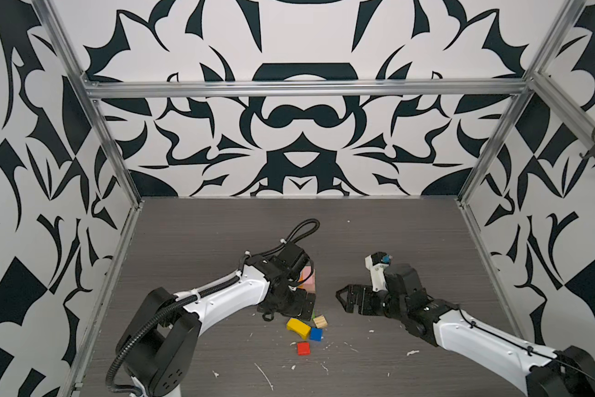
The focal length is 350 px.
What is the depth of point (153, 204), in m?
1.26
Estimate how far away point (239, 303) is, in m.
0.60
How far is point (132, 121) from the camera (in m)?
1.04
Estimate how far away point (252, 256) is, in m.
0.67
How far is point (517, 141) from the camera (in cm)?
101.0
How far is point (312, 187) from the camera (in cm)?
125.0
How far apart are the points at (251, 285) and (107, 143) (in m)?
0.77
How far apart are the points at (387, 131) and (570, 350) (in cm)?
78.7
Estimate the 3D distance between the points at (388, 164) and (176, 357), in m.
0.96
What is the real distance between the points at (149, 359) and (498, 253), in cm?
106.5
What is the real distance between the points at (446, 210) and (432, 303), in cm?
68.5
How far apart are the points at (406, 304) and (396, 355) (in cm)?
26.7
